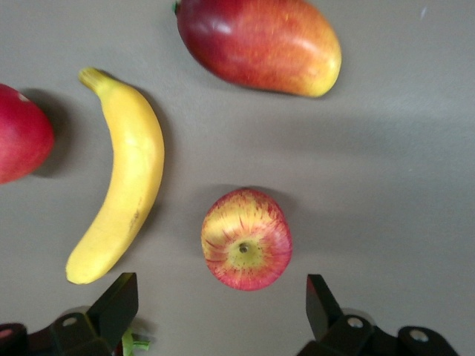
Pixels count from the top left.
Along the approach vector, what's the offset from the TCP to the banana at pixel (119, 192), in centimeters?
6.6 centimeters
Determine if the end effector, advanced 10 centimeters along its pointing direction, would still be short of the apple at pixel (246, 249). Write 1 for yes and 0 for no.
0
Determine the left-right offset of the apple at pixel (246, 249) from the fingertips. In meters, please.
right: 0.015 meters
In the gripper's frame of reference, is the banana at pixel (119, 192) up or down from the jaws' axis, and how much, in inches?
up: 1.9 inches
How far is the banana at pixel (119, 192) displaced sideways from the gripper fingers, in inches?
left: 3.3 inches
